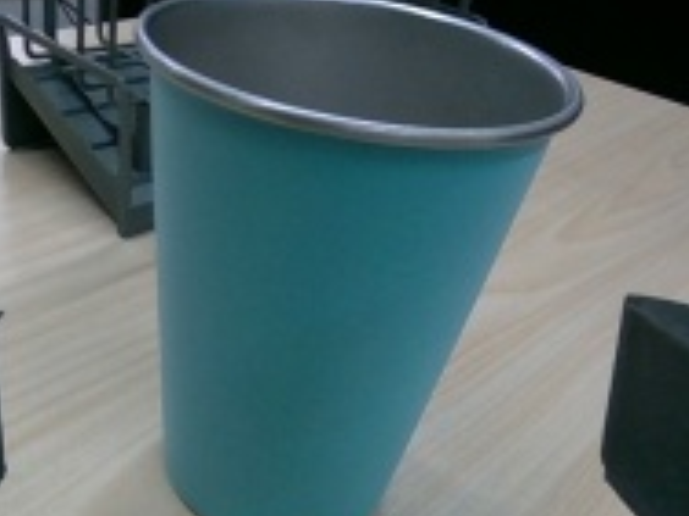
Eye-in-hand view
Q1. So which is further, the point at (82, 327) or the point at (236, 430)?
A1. That would be the point at (82, 327).

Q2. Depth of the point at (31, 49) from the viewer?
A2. Depth: 31.1 cm.

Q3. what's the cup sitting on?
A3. a light wood-look surface

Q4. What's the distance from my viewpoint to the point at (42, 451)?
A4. I'd say 19.6 cm.

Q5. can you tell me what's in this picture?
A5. a teal cup with a silver rim and a grey inside stands on a light wood-look surface, with a dark wire rack behind it and dark gripper parts at the edges.

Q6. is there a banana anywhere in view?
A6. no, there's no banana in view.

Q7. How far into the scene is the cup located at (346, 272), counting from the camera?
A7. That's 14.1 cm.

